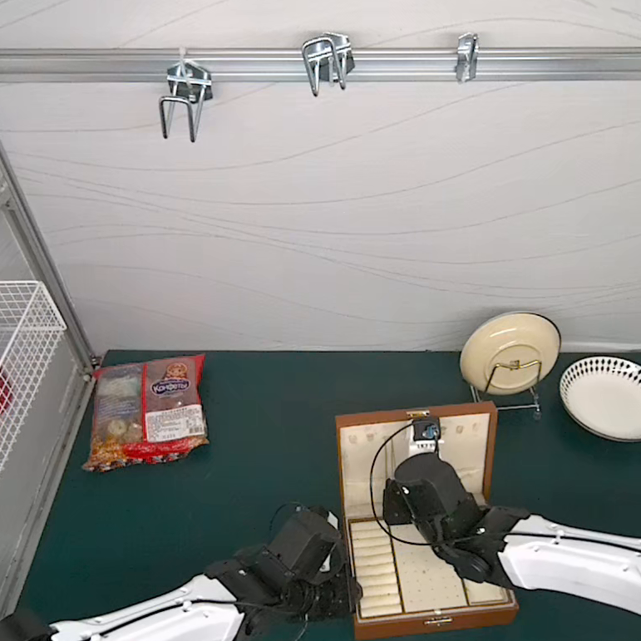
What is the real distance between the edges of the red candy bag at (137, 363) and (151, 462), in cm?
20.3
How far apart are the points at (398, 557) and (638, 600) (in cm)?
41.6
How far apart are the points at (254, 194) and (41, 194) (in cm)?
34.6
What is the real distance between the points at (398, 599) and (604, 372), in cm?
64.2
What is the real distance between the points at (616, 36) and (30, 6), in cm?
77.8
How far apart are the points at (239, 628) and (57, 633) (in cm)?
17.8
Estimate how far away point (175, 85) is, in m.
0.798
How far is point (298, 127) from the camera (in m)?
0.916
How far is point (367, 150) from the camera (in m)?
0.948
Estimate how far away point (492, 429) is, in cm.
89.1
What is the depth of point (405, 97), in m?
0.892
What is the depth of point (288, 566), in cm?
66.1
